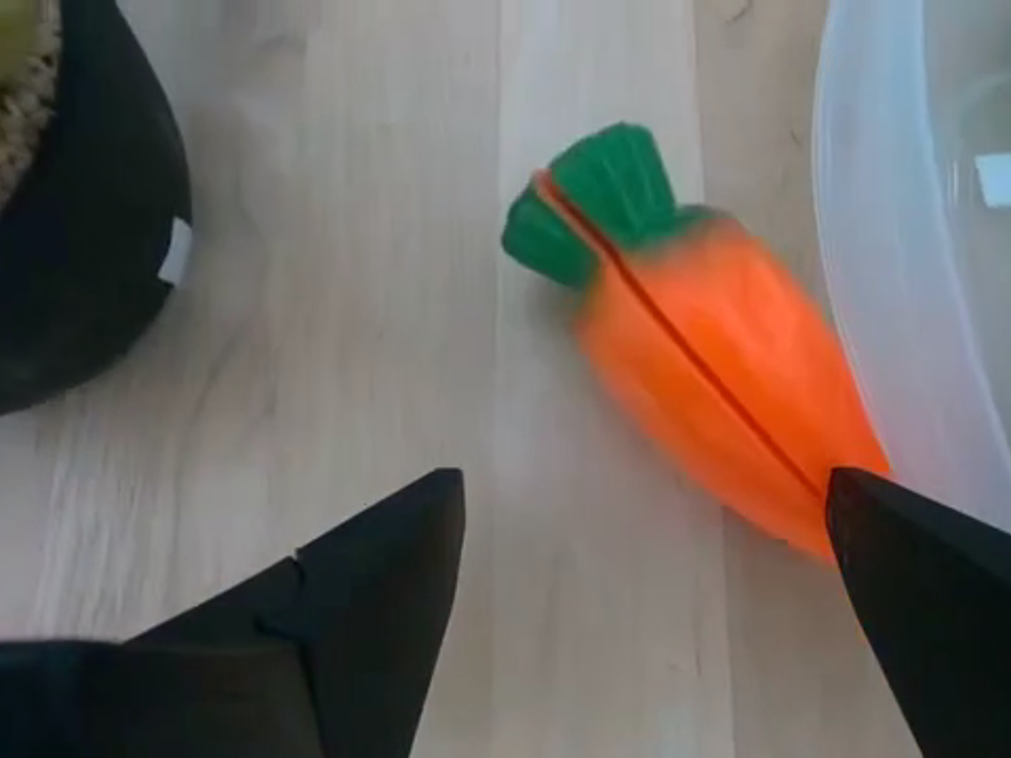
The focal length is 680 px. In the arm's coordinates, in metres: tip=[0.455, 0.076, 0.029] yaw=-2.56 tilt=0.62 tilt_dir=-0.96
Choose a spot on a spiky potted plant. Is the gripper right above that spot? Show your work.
Spiky potted plant: pixel (49, 167)
Spot straight below the gripper: (644, 520)
Offset right in the picture ≈ -0.090 m
Offset up in the picture ≈ 0.047 m
Picture right, in the arm's axes = (cos(yaw), sin(yaw)) = (cos(-2.56), sin(-2.56)) = (-0.836, -0.549)
Picture up, in the arm's axes = (-sin(yaw), cos(yaw)) = (0.549, -0.836)
Move = offset right × picture right + offset up × picture up = -0.090 × (-0.836, -0.549) + 0.047 × (0.549, -0.836) = (0.101, 0.010) m
Goal = tip + move = (0.455, 0.076) + (0.101, 0.010) = (0.556, 0.086) m
Length of the move = √(0.101² + 0.010²) = 0.101 m
Lined up (within 0.02 m)? 0.101 ≥ 0.02, so no
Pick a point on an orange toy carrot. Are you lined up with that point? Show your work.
Orange toy carrot: pixel (708, 344)
Spot straight below the gripper: (644, 520)
Offset right in the picture ≈ 0.010 m
Offset up in the picture ≈ 0.027 m
Picture right, in the arm's axes = (cos(yaw), sin(yaw)) = (cos(-2.56), sin(-2.56)) = (-0.836, -0.549)
Picture up, in the arm's axes = (-sin(yaw), cos(yaw)) = (0.549, -0.836)
Move = offset right × picture right + offset up × picture up = 0.010 × (-0.836, -0.549) + 0.027 × (0.549, -0.836) = (0.006, -0.028) m
Goal = tip + move = (0.455, 0.076) + (0.006, -0.028) = (0.461, 0.048) m
Length of the move = √(0.006² + (-0.028)²) = 0.029 m
Lined up (within 0.02 m)? 0.029 ≥ 0.02, so no
